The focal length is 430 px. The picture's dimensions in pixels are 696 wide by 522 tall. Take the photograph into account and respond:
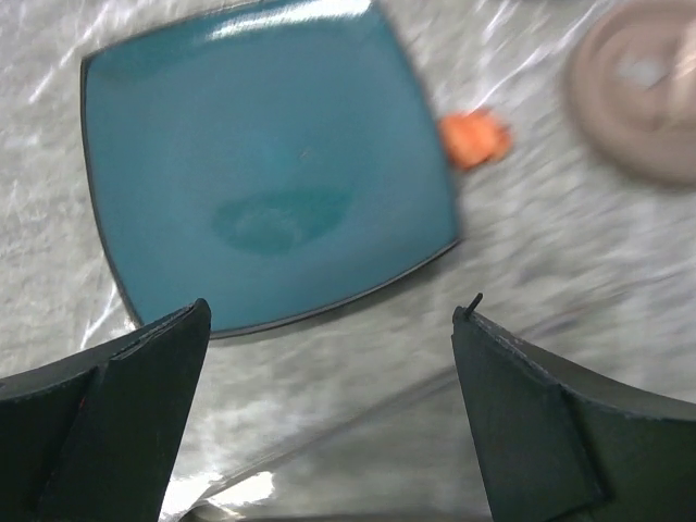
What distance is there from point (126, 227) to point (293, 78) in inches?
4.80

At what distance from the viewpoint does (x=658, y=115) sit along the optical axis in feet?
0.761

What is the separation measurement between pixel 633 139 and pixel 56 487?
0.917 ft

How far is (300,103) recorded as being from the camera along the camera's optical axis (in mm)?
239

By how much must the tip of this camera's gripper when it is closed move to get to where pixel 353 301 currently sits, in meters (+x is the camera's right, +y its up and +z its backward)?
(0.010, -0.002, -0.067)

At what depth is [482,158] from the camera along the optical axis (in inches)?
9.30

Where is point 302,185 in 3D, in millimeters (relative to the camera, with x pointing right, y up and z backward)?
(-24, 42, -231)

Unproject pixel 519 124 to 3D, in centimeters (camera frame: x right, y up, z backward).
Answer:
(10.2, 8.2, -25.0)

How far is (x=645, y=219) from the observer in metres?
0.237

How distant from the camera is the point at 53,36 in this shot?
10.47 inches

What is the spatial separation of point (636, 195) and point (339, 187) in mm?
169

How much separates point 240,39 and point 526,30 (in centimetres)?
17.5

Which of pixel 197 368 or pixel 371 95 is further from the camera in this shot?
pixel 371 95

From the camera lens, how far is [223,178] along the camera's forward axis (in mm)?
231

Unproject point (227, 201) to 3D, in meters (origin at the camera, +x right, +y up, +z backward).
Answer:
(-0.064, 0.033, -0.228)

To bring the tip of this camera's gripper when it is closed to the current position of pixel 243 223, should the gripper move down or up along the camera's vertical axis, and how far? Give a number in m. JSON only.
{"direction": "up", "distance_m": 0.039}

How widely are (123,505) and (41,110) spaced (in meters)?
0.256

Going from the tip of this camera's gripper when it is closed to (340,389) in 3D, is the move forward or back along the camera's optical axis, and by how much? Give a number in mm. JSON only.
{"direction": "forward", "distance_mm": 71}

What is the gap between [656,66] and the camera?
0.242 metres

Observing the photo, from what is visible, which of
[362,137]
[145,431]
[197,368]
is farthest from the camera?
[362,137]

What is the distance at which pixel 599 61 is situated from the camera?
0.243m

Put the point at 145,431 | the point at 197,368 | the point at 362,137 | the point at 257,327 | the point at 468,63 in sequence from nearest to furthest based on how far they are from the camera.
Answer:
the point at 145,431 → the point at 197,368 → the point at 257,327 → the point at 362,137 → the point at 468,63

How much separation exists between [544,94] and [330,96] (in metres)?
0.129

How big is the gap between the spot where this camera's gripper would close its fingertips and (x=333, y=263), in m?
0.071

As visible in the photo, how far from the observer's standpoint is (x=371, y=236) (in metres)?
0.220

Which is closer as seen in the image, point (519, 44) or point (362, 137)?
point (362, 137)

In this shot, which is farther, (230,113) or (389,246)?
(230,113)
